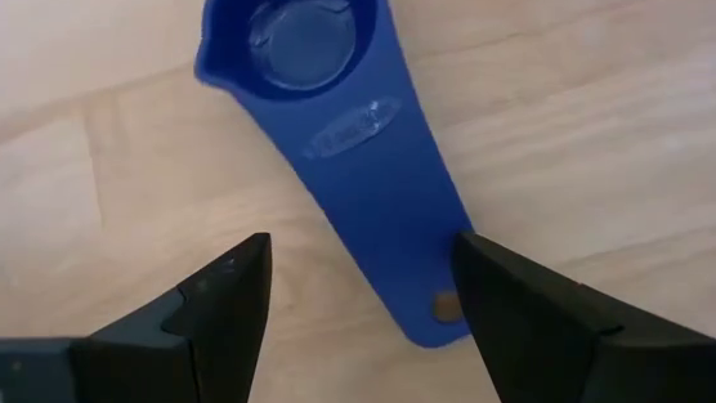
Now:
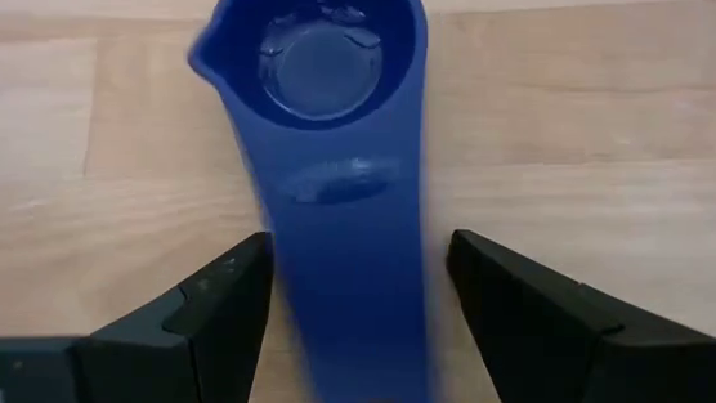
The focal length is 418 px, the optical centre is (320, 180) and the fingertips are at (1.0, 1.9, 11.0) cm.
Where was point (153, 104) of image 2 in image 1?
[141, 155]
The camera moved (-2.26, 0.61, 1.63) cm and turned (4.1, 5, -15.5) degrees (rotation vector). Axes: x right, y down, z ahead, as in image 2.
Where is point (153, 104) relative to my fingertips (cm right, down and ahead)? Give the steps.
Same point in image 1: (141, 155)
Lens distortion: small
Without the rotation = (141, 155) rotated by (-4.1, -5, 15.5) degrees = (108, 131)
Parallax in x = 108 - 153 = -45 px
Pixels from centre = 108 - 320 = -212 px
Depth = (focal length × move right - pixels from centre × move ahead) / parallax = (418 × (-2.26) - (-212) × 1.63) / (-45) = (-944.68 - (-345.56)) / (-45) = -599.12 / (-45) = 13.3 cm
Right of the camera = (x - centre x) × depth / focal length = (153 - 320) × 13.3 / 418 = -5.3 cm
Down from the camera = (y - centre y) × depth / focal length = (104 - 180) × 13.3 / 418 = -2.4 cm
From the fingertips = (right, down, depth) - fingertips = (-5.3, -2.4, 13.3) - (1.0, 1.9, 11.0) = (-6.3, -4.3, 2.3) cm
Between the fingers? no
